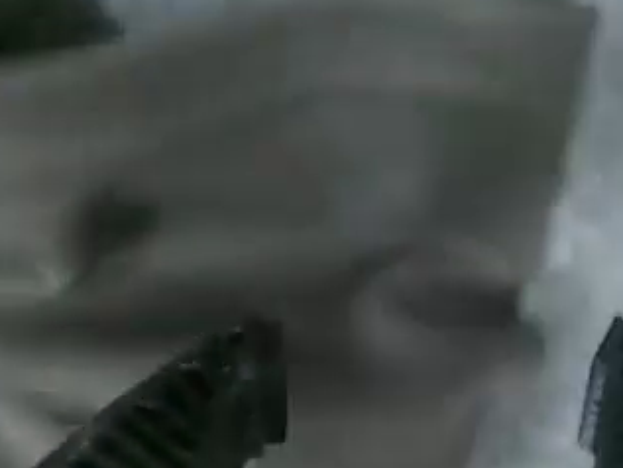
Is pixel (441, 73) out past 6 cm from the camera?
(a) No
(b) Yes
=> (b) Yes
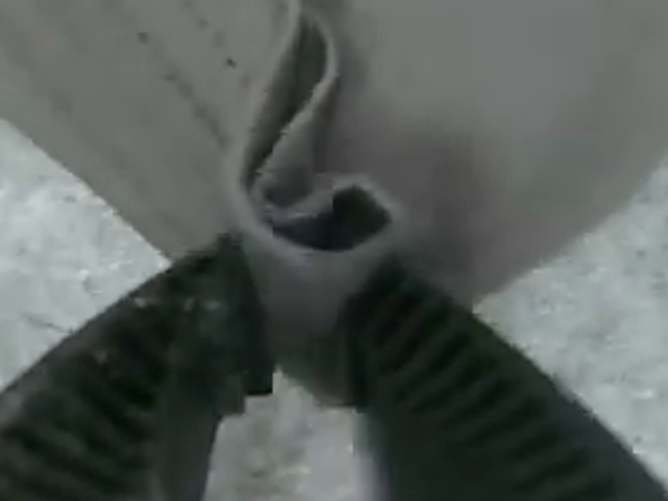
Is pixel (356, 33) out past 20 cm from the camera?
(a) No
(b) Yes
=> (a) No
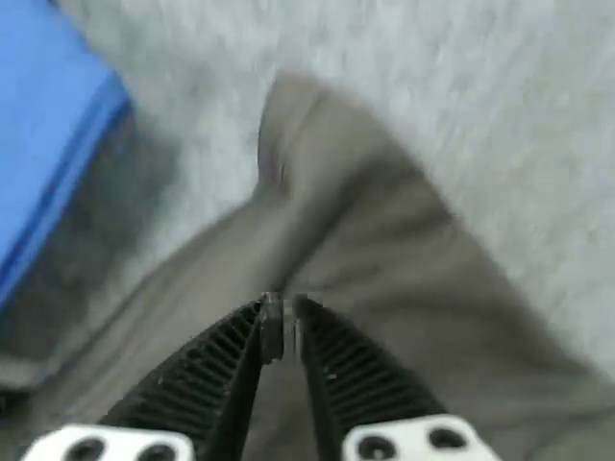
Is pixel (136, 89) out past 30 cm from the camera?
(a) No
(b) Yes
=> (a) No
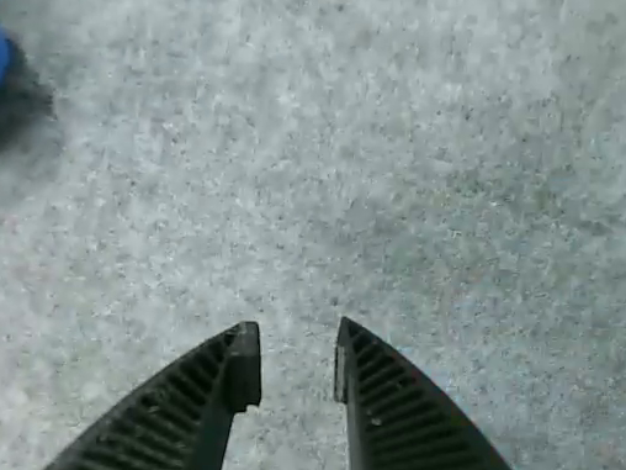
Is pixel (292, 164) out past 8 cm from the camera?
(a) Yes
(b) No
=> (a) Yes
